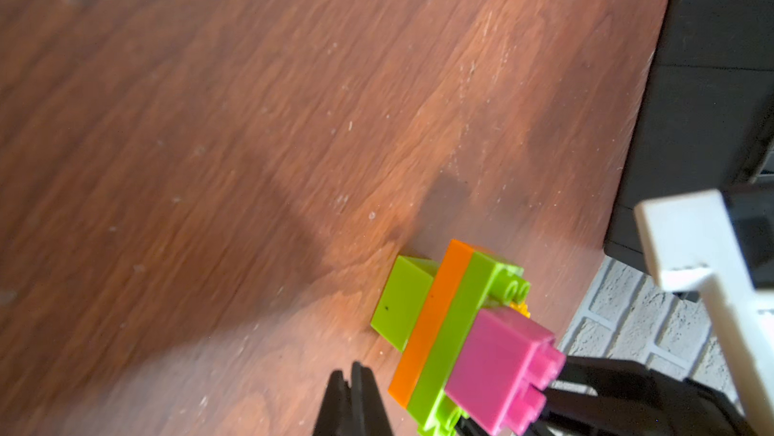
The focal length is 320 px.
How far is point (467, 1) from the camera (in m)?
0.116
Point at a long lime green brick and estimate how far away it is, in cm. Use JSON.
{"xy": [412, 275], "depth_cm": 13.1}
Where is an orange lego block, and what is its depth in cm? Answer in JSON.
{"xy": [453, 265], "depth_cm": 11.9}
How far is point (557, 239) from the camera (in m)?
0.301
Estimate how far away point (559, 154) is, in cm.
22.7
